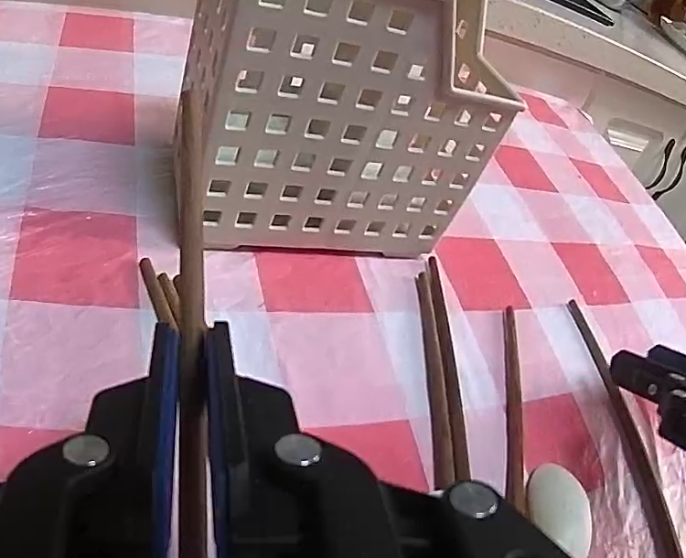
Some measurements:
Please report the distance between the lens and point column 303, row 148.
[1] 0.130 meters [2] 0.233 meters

[2] 0.233 meters

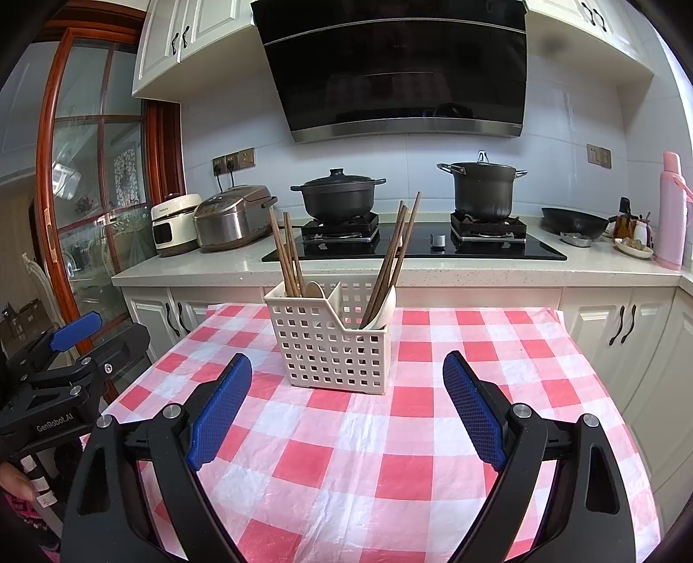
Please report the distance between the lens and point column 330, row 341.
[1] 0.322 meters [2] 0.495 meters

[1] 0.322 meters

